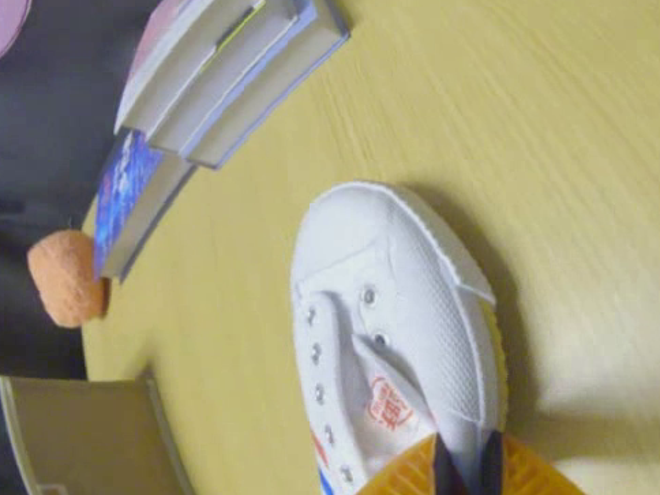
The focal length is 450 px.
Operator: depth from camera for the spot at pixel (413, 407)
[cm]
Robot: About 14.3cm.
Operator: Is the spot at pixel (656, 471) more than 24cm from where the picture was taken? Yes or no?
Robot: No.
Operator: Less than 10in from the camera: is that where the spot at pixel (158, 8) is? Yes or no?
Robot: No.
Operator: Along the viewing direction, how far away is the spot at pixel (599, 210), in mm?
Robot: 152mm.
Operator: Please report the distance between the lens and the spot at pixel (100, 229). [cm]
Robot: The spot at pixel (100, 229) sits about 56.4cm away.
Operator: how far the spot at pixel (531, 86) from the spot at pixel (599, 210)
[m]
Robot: Roughly 0.079m in a straight line.
